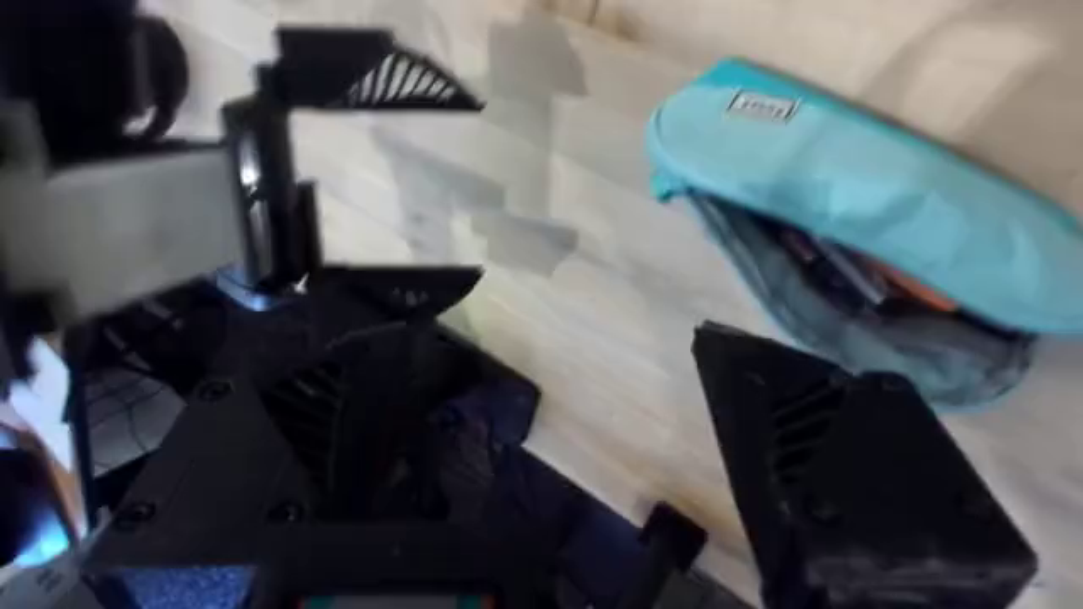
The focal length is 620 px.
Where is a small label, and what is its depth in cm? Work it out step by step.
Position in the image: (762, 107)
Opposite edges: (731, 101), (794, 112)
Size in the image = √((794 - 731)² + (112 - 101)²) = 64 px
Physical size ≈ 3.3 cm
Depth = focal length × physical size / size in the image = 620 × 3.3 / 64 = 32.0 cm
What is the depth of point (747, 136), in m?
0.326
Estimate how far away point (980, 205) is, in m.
0.287
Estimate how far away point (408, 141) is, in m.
0.531
